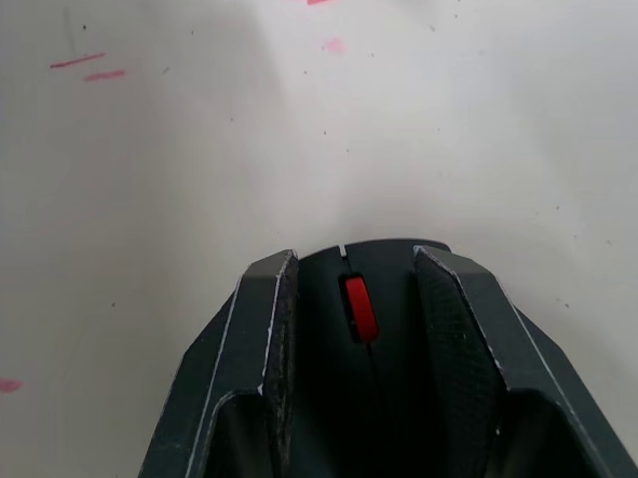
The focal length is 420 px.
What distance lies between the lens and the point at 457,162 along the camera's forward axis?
130 millimetres

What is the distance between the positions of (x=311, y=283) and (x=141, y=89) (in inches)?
4.02

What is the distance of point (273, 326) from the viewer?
66 mm

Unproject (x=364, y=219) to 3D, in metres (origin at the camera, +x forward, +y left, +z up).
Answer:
(0.126, -0.013, 0.006)

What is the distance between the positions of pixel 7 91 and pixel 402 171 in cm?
15.1

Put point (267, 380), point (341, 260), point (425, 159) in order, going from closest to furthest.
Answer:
point (267, 380), point (341, 260), point (425, 159)

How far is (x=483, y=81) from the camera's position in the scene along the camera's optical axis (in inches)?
5.45

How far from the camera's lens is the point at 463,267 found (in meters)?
0.079

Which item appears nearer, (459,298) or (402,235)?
(459,298)

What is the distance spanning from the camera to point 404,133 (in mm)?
135

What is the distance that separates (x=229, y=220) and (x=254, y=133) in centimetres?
3.2

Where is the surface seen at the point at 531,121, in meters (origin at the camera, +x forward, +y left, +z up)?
(0.132, -0.068, 0.037)

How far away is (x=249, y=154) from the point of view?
13.8 cm

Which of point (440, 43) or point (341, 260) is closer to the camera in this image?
point (341, 260)

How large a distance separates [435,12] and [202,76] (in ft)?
0.284

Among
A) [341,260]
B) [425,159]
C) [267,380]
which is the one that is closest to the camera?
[267,380]

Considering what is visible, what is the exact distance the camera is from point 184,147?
0.462 ft

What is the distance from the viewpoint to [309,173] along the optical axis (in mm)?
134

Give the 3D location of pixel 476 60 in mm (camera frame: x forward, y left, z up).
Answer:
(141, -53, 60)

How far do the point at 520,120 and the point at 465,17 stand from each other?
44 mm

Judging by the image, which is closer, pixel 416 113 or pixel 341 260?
pixel 341 260

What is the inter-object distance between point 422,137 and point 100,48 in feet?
0.414

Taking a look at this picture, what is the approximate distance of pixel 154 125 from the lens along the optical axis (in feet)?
0.475
